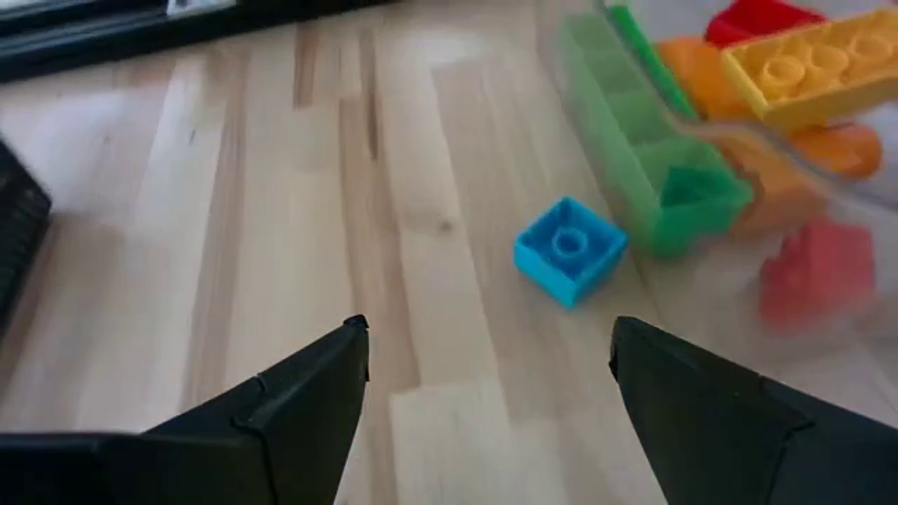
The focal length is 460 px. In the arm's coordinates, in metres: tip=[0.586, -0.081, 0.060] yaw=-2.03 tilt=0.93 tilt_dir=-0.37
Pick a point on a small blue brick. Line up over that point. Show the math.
Small blue brick: pixel (571, 244)
Where the gripper would land: (504, 411)
Gap right in the image ~ 0.031 m
Gap up in the image ~ 0.059 m
Image right, in the arm's axes = (cos(yaw), sin(yaw)) = (cos(-2.03), sin(-2.03)) = (-0.443, -0.896)
Image up, in the arm's axes = (-sin(yaw), cos(yaw)) = (0.896, -0.443)
Move = gap right * image right + gap up * image up = 0.031 * (-0.443, -0.896) + 0.059 * (0.896, -0.443) = (0.039, -0.054) m
New position = tip + move = (0.586, -0.081) + (0.039, -0.054) = (0.625, -0.135) m
Distance to move = sqrt(0.039**2 + (-0.054)**2) = 0.067 m
Lined up already (within 0.02 m)? 0.067 >= 0.02, so no
